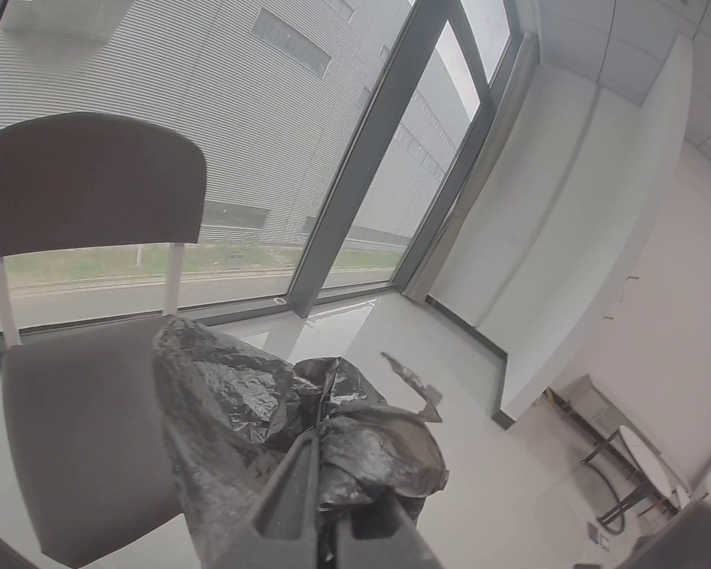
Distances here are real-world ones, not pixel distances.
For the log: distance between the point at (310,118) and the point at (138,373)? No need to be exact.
approx. 44 inches

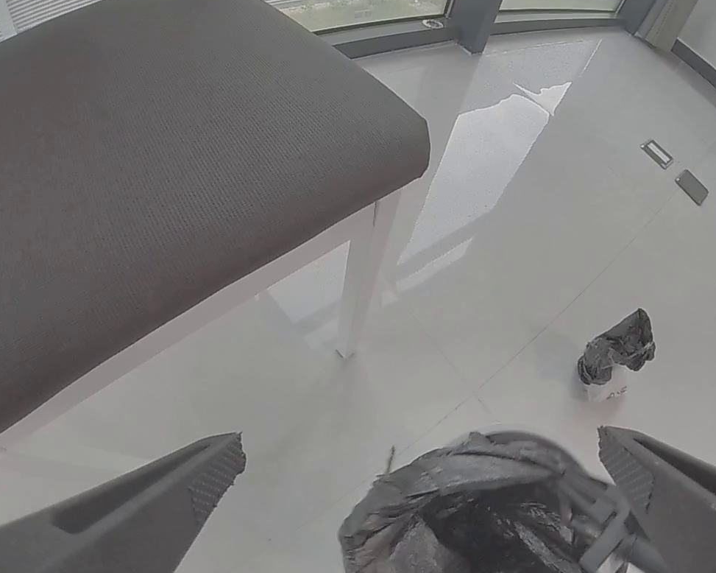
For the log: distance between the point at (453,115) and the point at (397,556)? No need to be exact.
approx. 38 inches

